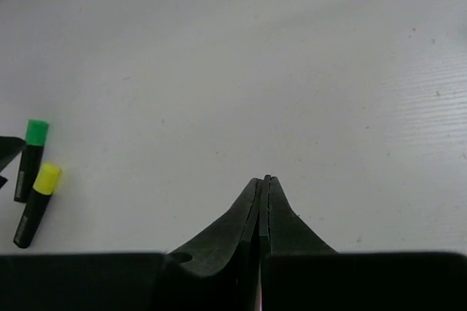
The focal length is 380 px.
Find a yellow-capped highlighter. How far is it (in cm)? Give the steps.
Location: (47, 179)
Edge pixels: (19, 246), (53, 164)
Size in the image = √((53 − 19)² + (246 − 164)²) = 89 px
Actual size ≈ 10.5 cm
Depth = focal length × actual size ÷ size in the image = 380 × 10.5 ÷ 89 = 44.8 cm
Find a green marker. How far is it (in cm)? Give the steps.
Location: (36, 126)
Edge pixels: (22, 201), (39, 120)
Size in the image = √((39 − 22)² + (201 − 120)²) = 83 px
Actual size ≈ 10.2 cm
Depth = focal length × actual size ÷ size in the image = 380 × 10.2 ÷ 83 = 46.7 cm
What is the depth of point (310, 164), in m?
0.325
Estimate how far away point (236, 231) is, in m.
0.091
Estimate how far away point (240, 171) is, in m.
0.352
